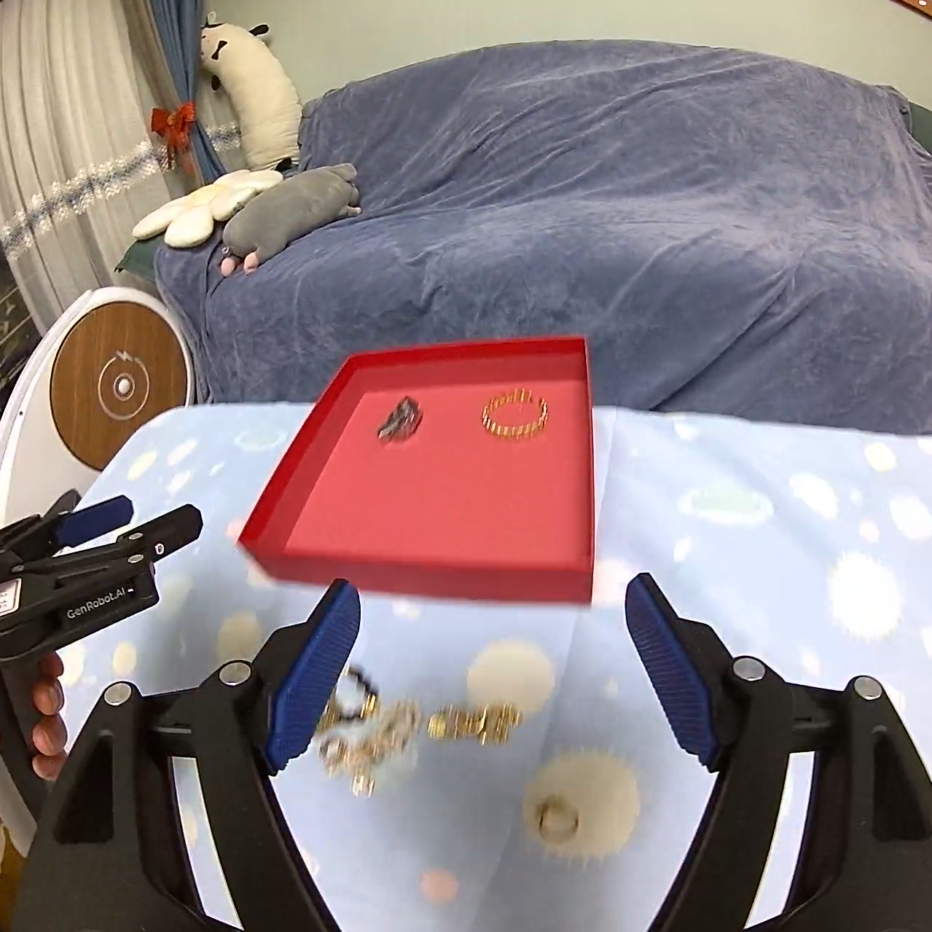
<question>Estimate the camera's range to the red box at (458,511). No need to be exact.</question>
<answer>33 cm</answer>
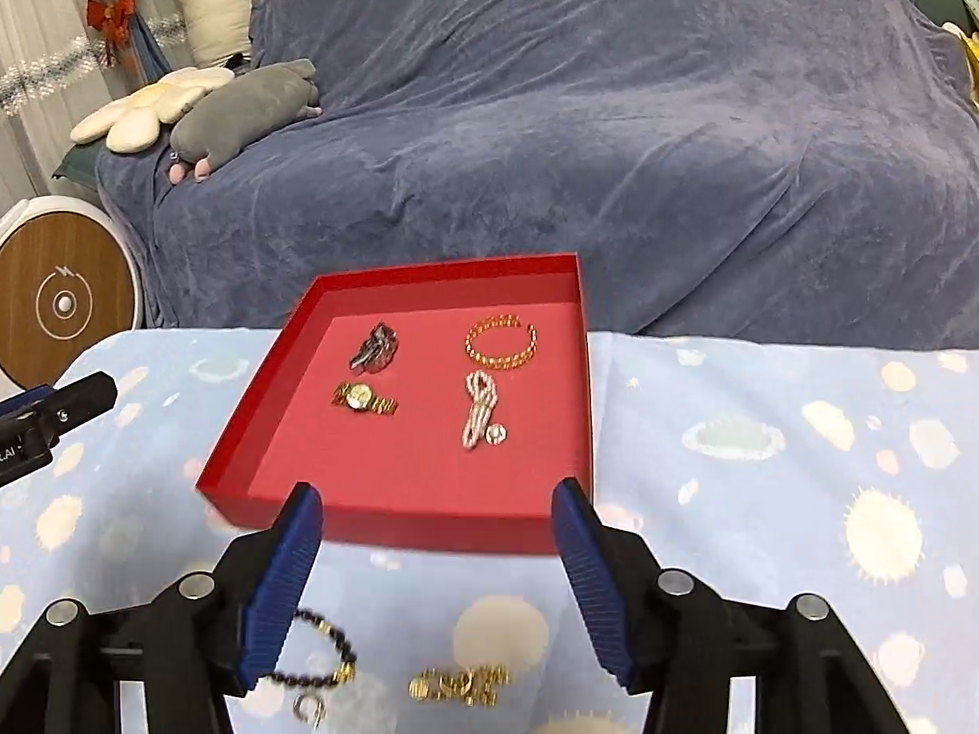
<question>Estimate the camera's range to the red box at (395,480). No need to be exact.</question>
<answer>32 cm</answer>
